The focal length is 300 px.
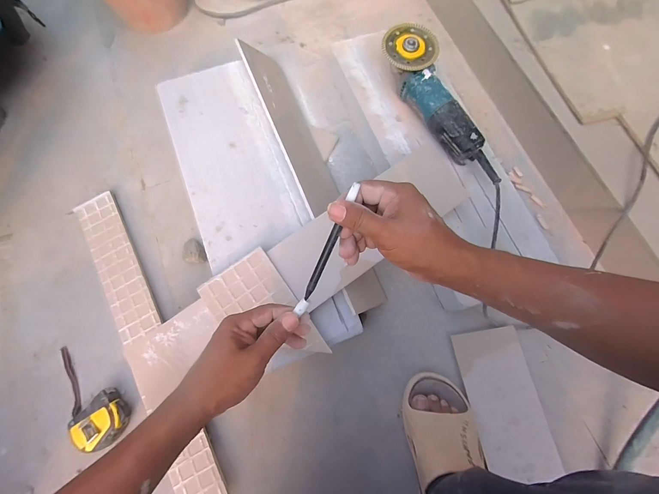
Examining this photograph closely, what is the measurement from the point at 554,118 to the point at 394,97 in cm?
30.4

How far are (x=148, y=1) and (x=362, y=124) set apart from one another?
0.546m

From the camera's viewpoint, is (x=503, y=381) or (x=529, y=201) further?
(x=529, y=201)

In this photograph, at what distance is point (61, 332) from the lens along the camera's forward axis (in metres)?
0.525

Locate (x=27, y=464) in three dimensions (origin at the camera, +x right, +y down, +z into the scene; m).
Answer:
(-0.488, 0.352, 0.487)

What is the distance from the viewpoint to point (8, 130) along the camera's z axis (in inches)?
25.60

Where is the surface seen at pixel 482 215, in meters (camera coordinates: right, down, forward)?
(0.265, -0.054, 0.523)

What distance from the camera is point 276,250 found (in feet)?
1.629

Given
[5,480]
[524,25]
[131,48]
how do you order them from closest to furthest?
[5,480]
[524,25]
[131,48]

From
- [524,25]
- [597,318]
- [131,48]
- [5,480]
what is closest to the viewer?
[597,318]

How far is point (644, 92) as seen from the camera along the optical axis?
1.851 feet

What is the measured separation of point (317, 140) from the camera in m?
0.647

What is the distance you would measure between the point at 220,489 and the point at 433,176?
0.610 meters

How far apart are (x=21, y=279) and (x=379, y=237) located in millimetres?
666

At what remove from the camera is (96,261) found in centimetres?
56.4

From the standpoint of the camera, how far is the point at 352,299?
0.558m

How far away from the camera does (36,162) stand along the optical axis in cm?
63.0

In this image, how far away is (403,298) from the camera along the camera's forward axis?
556 millimetres

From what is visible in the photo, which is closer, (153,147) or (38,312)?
(38,312)

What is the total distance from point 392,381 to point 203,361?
13.94 inches

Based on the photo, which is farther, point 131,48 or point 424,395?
point 131,48

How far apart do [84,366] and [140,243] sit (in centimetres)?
22.7

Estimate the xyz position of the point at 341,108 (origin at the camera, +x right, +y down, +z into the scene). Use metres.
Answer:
(0.028, -0.314, 0.684)
